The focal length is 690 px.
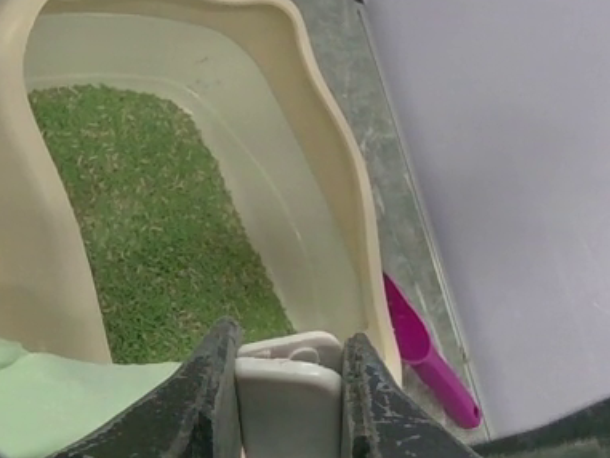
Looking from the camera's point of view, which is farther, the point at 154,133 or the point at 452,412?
the point at 452,412

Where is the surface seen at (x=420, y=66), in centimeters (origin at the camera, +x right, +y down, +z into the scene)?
(13.9, -19.5, 83.8)

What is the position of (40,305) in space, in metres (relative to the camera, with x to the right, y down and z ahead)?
(-0.128, 0.037, 0.338)

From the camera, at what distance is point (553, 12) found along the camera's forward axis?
71.0 centimetres

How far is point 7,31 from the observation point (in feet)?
1.121

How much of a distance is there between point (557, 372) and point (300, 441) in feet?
2.106

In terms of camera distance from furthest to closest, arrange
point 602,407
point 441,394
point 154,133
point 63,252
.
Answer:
point 441,394 → point 154,133 → point 63,252 → point 602,407

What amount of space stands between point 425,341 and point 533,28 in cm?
35.4

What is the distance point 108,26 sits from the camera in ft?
1.607

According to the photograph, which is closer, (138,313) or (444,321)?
(138,313)

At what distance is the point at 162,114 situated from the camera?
576 mm

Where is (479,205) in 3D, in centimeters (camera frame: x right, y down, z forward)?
(19.8, -2.6, 78.0)

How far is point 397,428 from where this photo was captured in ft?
0.294

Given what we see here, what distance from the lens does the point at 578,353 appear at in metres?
0.694

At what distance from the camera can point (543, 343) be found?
0.722 m

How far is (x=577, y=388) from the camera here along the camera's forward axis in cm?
69.5

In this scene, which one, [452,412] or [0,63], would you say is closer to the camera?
[0,63]

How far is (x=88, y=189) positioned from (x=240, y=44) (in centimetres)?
16.2

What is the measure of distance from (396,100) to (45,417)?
26.70 inches

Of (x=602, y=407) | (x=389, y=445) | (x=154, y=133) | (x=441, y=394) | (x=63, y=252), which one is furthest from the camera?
(x=441, y=394)

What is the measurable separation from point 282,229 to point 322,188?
0.229 ft

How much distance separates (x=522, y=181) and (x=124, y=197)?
42.9cm

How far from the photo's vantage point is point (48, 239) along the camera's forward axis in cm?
32.9
